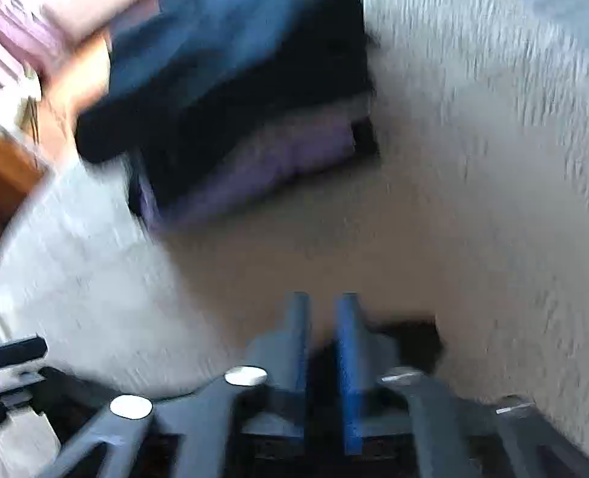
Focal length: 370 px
(1) Tell me the distance from the viewpoint to the spot at pixel <63, 268>.
Solution: 31.4 cm, roughly.
(2) Along the optical axis, what's the offset from the spot at pixel <335, 461> to the spot at pixel <180, 339>?
Solution: The spot at pixel <180, 339> is farther by 7.1 cm.
(3) Depth reading at the spot at pixel <14, 291>?
Solution: Roughly 34.2 cm.
(4) Can you tell me which is farther away, the spot at pixel <249, 88> or the spot at pixel <235, 313>?
Solution: I'd go with the spot at pixel <235, 313>.
(5) Tell me if the spot at pixel <150, 299> is nearer to the camera than 15 cm.
Solution: No
(6) In the actual world, the spot at pixel <63, 268> is how far from the spot at pixel <14, 291>?
Solution: ~11.4 cm
(7) how far between the spot at pixel <235, 313> and the spot at pixel <335, 461>
Solution: 10.5 cm
